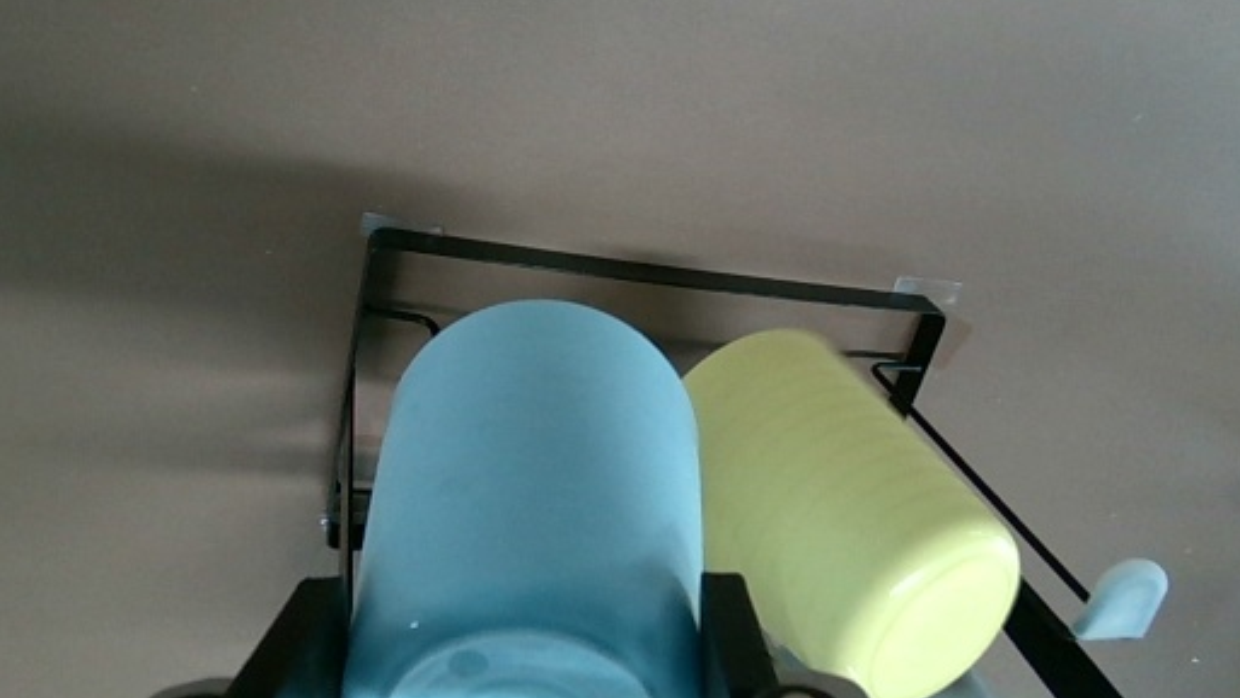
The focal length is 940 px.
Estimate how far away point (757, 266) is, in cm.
36.2
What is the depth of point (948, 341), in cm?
40.2
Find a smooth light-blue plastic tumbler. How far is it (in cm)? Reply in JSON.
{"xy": [523, 633], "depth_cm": 12.9}
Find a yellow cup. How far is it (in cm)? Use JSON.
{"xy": [883, 573], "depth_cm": 21.1}
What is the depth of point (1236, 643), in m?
0.562
